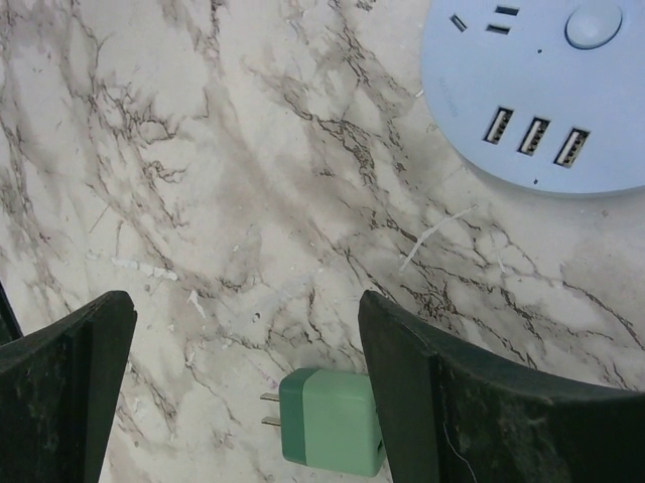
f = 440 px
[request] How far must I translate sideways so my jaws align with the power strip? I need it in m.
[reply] Right: 0.10 metres.
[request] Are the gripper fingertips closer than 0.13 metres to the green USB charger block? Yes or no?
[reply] Yes.
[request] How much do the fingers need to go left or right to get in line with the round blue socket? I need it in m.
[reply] Right: 0.11 metres.
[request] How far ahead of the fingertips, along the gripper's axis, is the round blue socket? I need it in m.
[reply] 0.06 metres.
